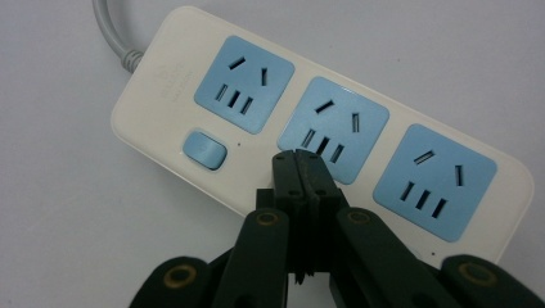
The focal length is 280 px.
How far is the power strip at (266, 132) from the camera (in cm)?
11.2
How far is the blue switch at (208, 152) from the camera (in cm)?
12.0
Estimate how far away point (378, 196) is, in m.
0.10
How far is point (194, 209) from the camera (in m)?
0.15
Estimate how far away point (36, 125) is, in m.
0.17
